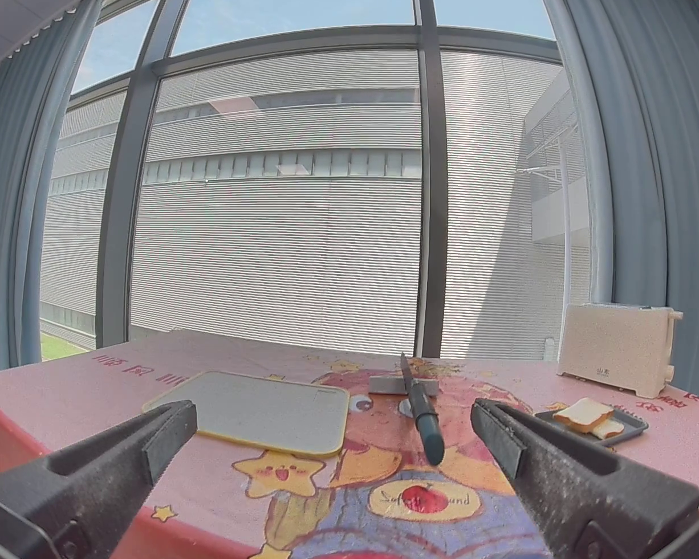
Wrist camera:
what depth is the point at (142, 333) at
Use a full sentence. The distance between the lens and the point at (142, 333) is 1273 millimeters.
Give me the depth of the point at (224, 500). Tell me briefly. The depth of the point at (224, 500) is 205 millimeters.
Can you measure the point at (382, 103) to the point at (391, 262)? Use a full sentence. The distance of the point at (382, 103) from the point at (391, 262) is about 638 millimeters.
Is it the point at (473, 117) or the point at (214, 3) that's farther from the camera? Use a full sentence. In this photo, of the point at (473, 117) and the point at (214, 3), the more distant one is the point at (214, 3).
What's the camera depth reading for the point at (382, 103)? Use a full sentence. The range from the camera to the point at (382, 103) is 1075 millimeters.
distance camera the point at (391, 262)
Use a full sentence. The distance from the camera to the point at (391, 262) is 1088 millimeters.
How far away from the viewer does the point at (101, 302) sit? Use a full sentence. In this image, the depth of the point at (101, 302) is roughly 1162 millimeters.
How far are the point at (214, 3) and the point at (473, 117) from each other? Use a full sentence. Going straight from the point at (214, 3) to the point at (473, 117) covers 1610 millimeters.
